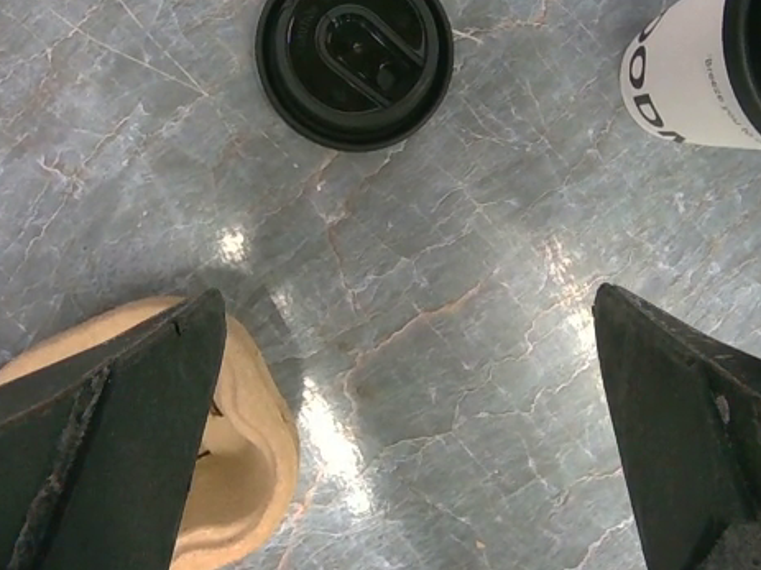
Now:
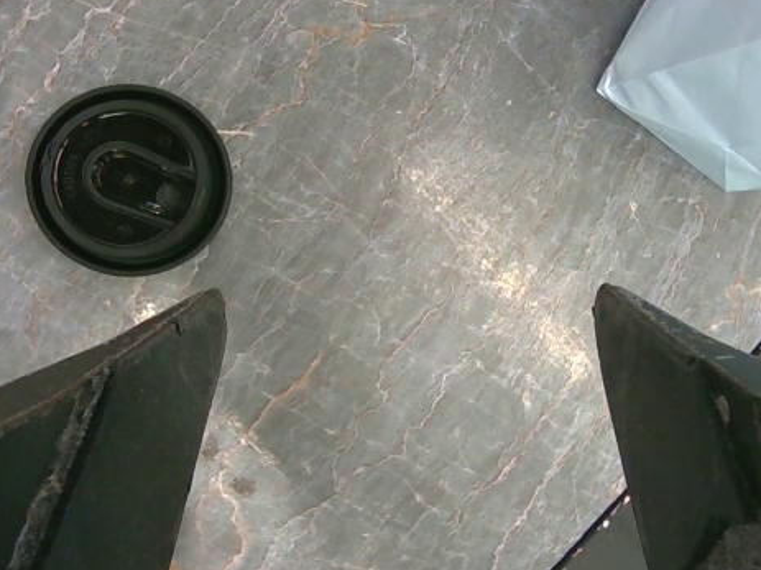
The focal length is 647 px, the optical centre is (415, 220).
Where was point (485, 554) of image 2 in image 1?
[579, 545]
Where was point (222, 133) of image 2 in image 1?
[453, 32]
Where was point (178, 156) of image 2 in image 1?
[412, 38]
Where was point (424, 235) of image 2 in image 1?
[618, 198]
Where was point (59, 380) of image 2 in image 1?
on the gripper
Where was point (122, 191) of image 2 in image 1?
[348, 56]
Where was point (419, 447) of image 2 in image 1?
[548, 412]
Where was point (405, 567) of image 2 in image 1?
[496, 529]
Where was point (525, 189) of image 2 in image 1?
[733, 182]
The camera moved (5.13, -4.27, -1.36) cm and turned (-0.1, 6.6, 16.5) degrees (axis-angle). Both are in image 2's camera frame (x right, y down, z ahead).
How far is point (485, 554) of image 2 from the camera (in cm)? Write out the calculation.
In image 1: (579, 545)
Lens distortion: small
With the camera's turn undone = (579, 545) rotated by (0.1, -6.6, -16.5) degrees = (584, 486)
Shift in x = 584 − 485 = 99 px
Pixels from centre = 584 − 415 = 169 px
Depth = (focal length × move right − pixels from centre × move ahead) ÷ shift = (647 × 5.13 − 169 × (-1.36)) ÷ 99 = (3319.11 − (-229.84)) ÷ 99 = 3548.95 ÷ 99 = 35.8 cm
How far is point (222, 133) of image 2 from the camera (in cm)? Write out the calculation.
In image 1: (453, 32)
Lens distortion: small
With the camera's turn undone = (453, 32) rotated by (0.1, -6.6, -16.5) degrees = (324, 38)
Shift in x = 324 − 222 = 102 px
Pixels from centre = 324 − 415 = -91 px
Depth = (focal length × move right − pixels from centre × move ahead) ÷ shift = (647 × 5.13 − (-91) × (-1.36)) ÷ 102 = (3319.11 − 123.76) ÷ 102 = 3195.35 ÷ 102 = 31.3 cm
